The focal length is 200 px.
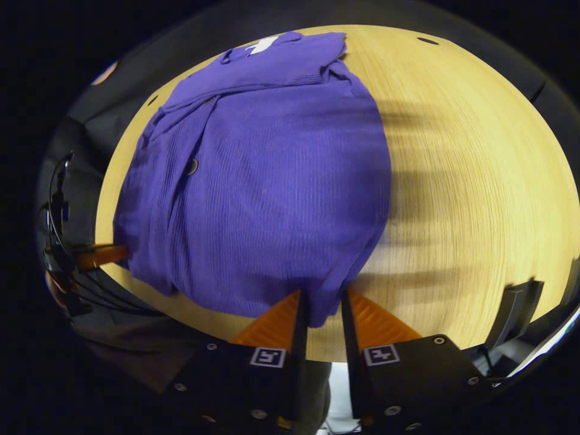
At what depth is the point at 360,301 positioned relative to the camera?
111 millimetres

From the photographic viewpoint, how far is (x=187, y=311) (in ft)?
0.593

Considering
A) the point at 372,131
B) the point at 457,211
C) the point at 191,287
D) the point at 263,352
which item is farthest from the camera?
the point at 191,287

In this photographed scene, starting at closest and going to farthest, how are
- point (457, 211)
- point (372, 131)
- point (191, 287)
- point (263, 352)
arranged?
point (263, 352), point (457, 211), point (372, 131), point (191, 287)

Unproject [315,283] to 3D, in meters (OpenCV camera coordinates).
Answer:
(0.018, 0.055, 0.136)

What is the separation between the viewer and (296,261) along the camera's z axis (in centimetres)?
14.0

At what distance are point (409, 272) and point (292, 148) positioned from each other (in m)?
0.143

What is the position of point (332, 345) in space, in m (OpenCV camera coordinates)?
(0.032, 0.124, 0.130)

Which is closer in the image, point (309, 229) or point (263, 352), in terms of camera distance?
point (263, 352)

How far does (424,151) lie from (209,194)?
7.66 inches

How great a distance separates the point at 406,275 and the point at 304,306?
0.256 feet

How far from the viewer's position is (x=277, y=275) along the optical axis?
0.143 m

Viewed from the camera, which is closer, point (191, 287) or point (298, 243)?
point (298, 243)

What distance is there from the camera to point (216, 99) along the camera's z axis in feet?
0.656

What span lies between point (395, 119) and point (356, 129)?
0.146ft

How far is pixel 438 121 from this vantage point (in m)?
0.123

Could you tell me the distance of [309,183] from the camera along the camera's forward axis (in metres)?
0.144

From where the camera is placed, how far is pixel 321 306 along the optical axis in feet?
0.429

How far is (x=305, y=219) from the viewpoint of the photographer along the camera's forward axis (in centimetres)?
14.0

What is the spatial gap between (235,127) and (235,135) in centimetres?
1.4

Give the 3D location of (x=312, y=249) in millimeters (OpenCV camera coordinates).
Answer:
(15, 26, 137)

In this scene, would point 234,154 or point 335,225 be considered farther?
point 234,154

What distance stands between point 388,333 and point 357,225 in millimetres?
84
